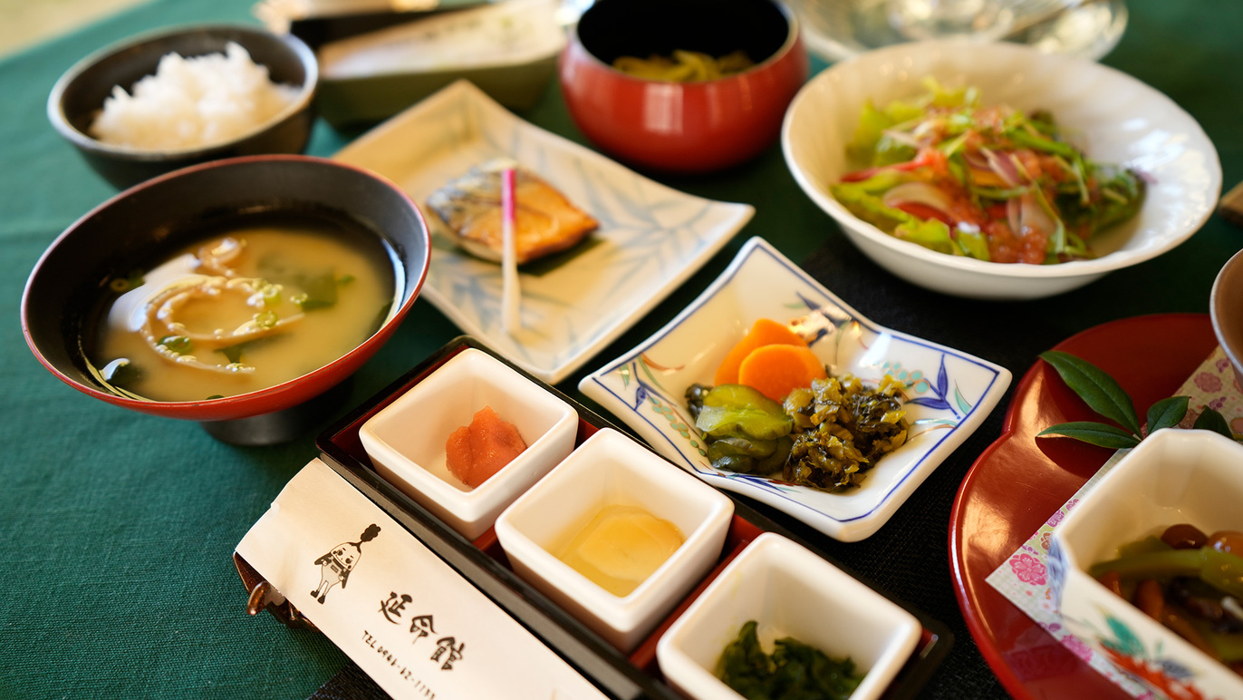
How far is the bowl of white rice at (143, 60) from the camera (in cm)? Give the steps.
Opposite edges: (50, 122), (317, 67)
Real size: about 12.2 cm
Size in the image = sqrt((317 - 50)^2 + (122 - 67)^2) = 273 px
Focal length: about 1380 px
Depth = focal length * real size / size in the image = 1380 * 12.2 / 273 = 61.7 cm
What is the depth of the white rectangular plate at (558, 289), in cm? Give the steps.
Opposite edges: (336, 154), (664, 300)
Real size: about 16.0 cm
Size in the image = sqrt((664 - 336)^2 + (300 - 154)^2) = 359 px
Depth = focal length * real size / size in the image = 1380 * 16.0 / 359 = 61.5 cm
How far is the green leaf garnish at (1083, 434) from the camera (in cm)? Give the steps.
Opposite edges: (1049, 427), (1140, 440)
Real size: about 3.2 cm
Size in the image = sqrt((1140 - 1049)^2 + (440 - 427)^2) = 92 px
Depth = focal length * real size / size in the image = 1380 * 3.2 / 92 = 48.0 cm
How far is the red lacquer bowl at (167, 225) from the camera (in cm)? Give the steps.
Opposite edges: (23, 297), (418, 297)
Real size: about 15.6 cm
Size in the image = 418 - 23 = 395 px
Depth = focal length * real size / size in the image = 1380 * 15.6 / 395 = 54.5 cm
